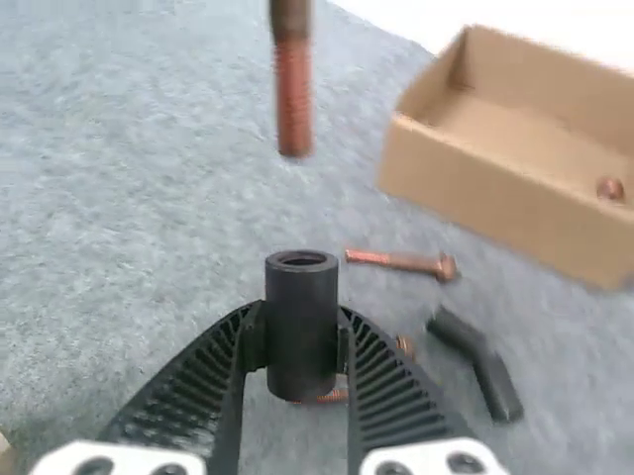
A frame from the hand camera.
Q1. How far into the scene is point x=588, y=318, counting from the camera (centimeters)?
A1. About 30.6cm

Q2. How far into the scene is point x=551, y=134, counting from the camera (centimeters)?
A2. About 42.9cm

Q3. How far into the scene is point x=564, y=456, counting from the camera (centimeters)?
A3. About 24.8cm

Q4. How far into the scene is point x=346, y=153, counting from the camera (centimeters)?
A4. About 38.5cm

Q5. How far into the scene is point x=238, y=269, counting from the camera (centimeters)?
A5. About 30.1cm

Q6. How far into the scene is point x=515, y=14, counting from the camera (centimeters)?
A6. About 43.3cm

